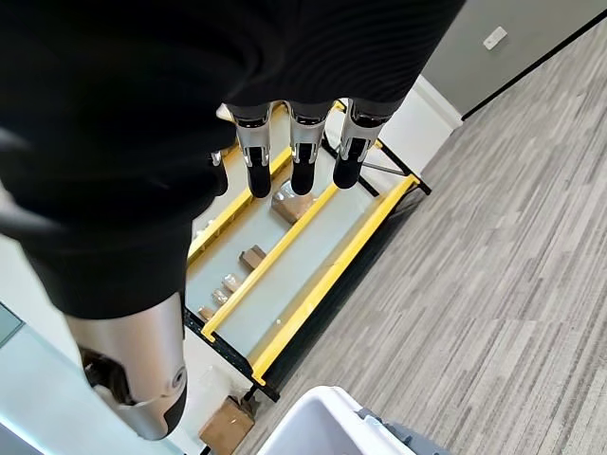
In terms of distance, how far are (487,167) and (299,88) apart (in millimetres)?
1501

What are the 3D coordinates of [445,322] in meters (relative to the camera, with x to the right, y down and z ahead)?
(0.434, 0.223, 0.835)

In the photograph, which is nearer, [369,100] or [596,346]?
[369,100]

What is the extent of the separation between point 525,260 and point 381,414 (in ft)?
1.776

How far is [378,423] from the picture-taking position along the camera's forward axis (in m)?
0.200

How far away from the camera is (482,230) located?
99.4 centimetres

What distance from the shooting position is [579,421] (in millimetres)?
431

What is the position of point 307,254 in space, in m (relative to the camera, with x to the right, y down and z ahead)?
(0.106, 0.068, 1.726)

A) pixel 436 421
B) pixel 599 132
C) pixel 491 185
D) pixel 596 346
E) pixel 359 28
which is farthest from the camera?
pixel 491 185

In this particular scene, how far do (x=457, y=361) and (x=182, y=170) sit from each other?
32.45 inches

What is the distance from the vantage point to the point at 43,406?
154.6cm

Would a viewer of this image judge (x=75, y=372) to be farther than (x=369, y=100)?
Yes

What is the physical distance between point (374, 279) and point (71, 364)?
1633mm

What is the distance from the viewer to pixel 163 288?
65 millimetres

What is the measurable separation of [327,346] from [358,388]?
0.373 m

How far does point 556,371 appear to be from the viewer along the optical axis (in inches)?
20.11

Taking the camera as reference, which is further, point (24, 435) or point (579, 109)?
point (24, 435)

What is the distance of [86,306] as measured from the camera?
61 millimetres

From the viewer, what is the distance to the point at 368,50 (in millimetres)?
67

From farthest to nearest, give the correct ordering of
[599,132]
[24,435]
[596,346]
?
[24,435] → [599,132] → [596,346]

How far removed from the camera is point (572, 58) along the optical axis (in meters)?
1.356

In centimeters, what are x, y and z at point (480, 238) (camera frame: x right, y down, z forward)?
(61.8, -1.5, 97.0)

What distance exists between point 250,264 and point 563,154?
4.252 feet
